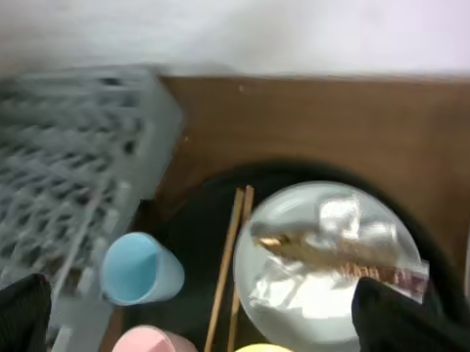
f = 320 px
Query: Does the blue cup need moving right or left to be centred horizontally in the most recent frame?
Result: right
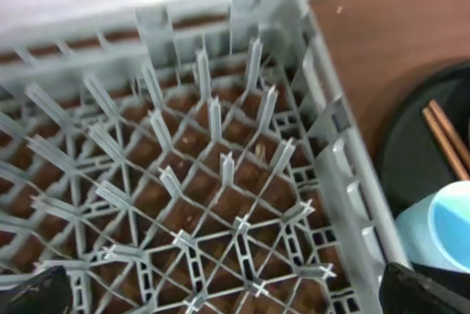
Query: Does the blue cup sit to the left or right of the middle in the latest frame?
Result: right
